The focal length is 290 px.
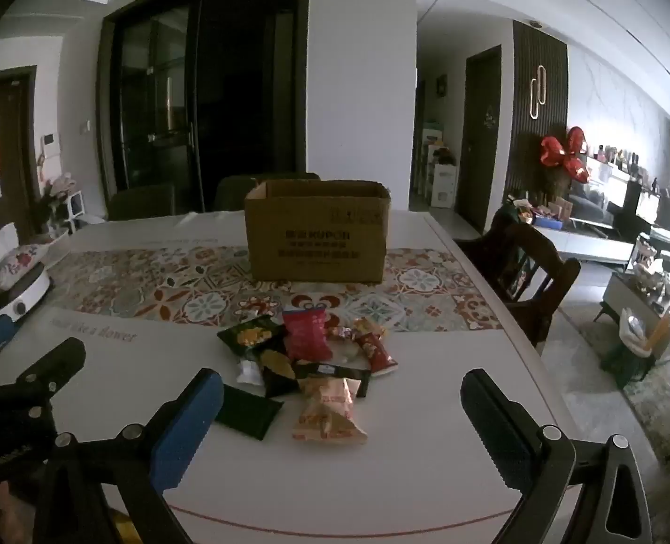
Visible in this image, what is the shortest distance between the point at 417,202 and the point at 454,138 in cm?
105.2

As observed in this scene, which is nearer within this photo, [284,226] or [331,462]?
[331,462]

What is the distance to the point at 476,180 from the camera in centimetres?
288.2

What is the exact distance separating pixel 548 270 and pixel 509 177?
220.8 cm

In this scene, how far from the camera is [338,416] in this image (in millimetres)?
236

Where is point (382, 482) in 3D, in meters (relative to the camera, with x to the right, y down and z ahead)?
(0.041, 0.183, 0.201)

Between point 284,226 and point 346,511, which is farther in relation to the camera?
point 284,226

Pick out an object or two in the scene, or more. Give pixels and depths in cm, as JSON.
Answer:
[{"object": "orange-and-white packet", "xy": [329, 413], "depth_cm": 23.7}, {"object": "flat dark green packet", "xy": [247, 411], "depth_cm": 26.0}, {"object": "table", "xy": [385, 472], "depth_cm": 21.0}, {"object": "snack packets", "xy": [309, 354], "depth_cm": 33.3}, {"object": "open cardboard box", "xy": [317, 242], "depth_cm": 46.1}]

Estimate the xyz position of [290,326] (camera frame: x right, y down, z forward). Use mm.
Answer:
(-56, 68, 357)

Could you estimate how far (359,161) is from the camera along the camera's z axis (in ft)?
5.03

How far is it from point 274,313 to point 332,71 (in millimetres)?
1430

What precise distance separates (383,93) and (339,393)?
155.8cm

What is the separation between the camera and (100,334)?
0.35 metres

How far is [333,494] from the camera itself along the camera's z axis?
0.19 m

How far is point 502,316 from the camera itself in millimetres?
406

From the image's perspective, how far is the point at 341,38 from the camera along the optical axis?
3.889 feet

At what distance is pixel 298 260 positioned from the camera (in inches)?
18.80

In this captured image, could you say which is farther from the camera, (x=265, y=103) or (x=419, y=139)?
(x=419, y=139)
